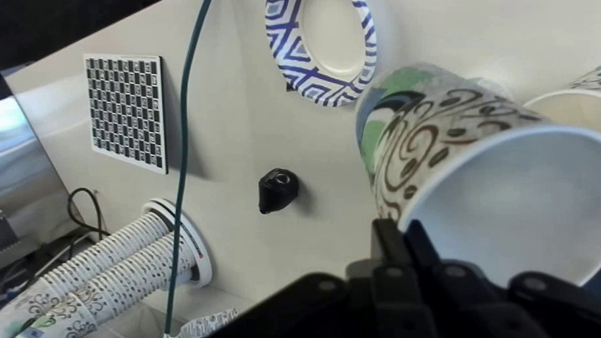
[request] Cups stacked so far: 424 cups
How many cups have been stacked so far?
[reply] 424 cups
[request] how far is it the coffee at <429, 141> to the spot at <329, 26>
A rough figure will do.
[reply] About 0.41 metres
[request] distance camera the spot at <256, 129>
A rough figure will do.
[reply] About 0.74 metres
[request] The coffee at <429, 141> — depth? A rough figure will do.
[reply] About 0.17 metres
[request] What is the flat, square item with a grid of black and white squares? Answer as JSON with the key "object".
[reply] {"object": "calibration board"}
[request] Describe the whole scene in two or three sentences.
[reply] A black gripper at the bottom of the view is by a patterned paper cup, above a pale tabletop. On the table are a blue and white patterned paper plate or bowl, a small black object, and a black and white patterned board. Stacks of patterned cups lie at the lower left, and a dark green cable runs down across the view.
